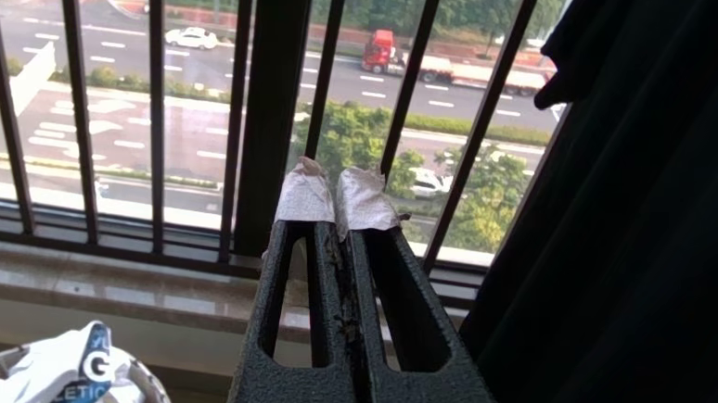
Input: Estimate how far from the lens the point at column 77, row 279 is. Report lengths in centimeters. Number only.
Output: 111.4
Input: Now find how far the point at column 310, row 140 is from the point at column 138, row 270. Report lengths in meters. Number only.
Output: 0.440
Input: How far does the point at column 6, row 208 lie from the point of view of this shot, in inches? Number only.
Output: 44.3
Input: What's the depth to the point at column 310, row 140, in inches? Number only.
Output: 41.6
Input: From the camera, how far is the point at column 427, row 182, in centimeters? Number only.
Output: 113.0
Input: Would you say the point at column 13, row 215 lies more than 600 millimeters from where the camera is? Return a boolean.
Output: True
